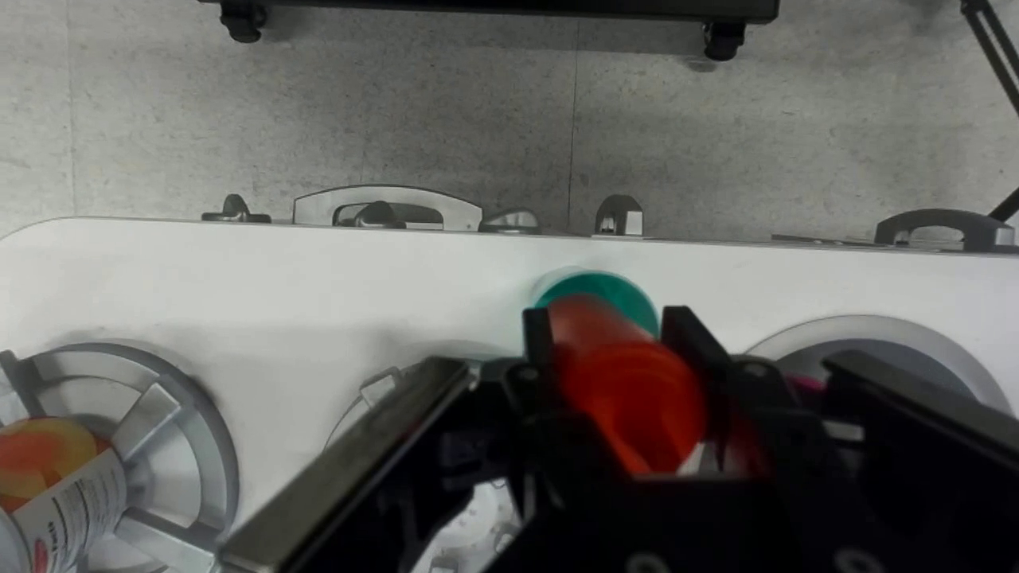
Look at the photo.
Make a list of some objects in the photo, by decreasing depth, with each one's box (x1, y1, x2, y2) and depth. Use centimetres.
gray round bowl: [748, 315, 1013, 415]; 27.3 cm
food can: [0, 418, 127, 573]; 23.0 cm

